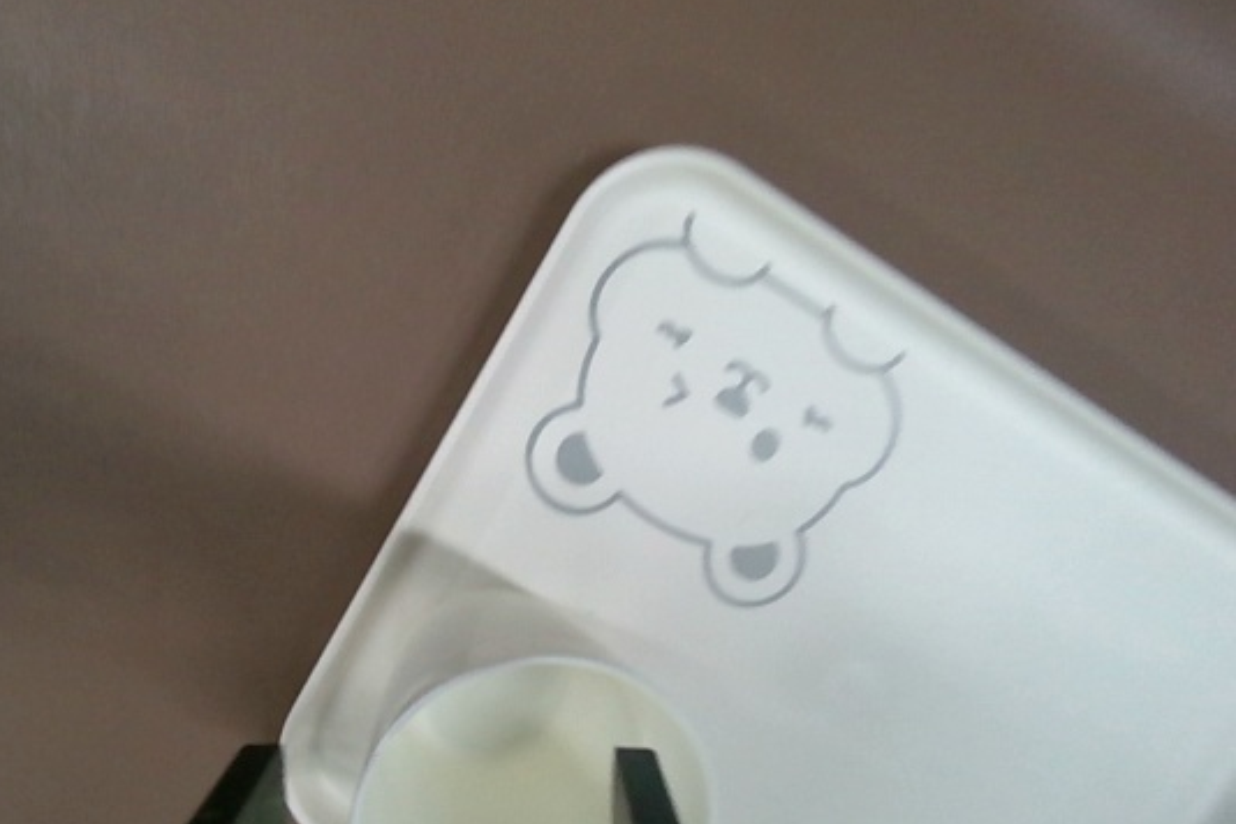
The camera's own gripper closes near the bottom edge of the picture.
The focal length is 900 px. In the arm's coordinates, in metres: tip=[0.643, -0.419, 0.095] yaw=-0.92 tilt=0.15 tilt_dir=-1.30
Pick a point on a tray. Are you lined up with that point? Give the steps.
Tray: at (924, 593)
Spot straight below the gripper: (422, 670)
Error right in the image: about 0.156 m
Error up in the image: about 0.008 m
Image right, in the arm's axes = (cos(yaw), sin(yaw)) = (cos(-0.92), sin(-0.92)) = (0.606, -0.796)
Image up, in the arm's axes = (-sin(yaw), cos(yaw)) = (0.796, 0.606)
Move = error right * image right + error up * image up = 0.156 * (0.606, -0.796) + 0.008 * (0.796, 0.606) = (0.101, -0.119) m
Target = tip + move = (0.643, -0.419) + (0.101, -0.119) = (0.744, -0.538) m
Distance to move = sqrt(0.101^2 + (-0.119)^2) = 0.156 m
Lined up (within 0.02 m)? 0.156 >= 0.02, so no
